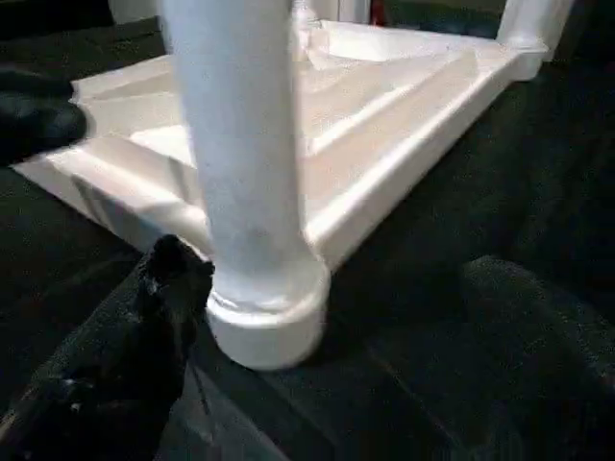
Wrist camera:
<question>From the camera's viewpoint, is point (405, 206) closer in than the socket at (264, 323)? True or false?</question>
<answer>False.</answer>
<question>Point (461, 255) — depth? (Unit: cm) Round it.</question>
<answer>23 cm.</answer>
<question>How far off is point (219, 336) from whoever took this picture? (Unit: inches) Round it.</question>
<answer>7 in.</answer>
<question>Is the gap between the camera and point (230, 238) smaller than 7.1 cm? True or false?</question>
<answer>False.</answer>
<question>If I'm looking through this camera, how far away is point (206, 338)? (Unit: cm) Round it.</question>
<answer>18 cm.</answer>
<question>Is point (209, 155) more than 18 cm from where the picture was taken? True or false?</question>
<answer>False.</answer>
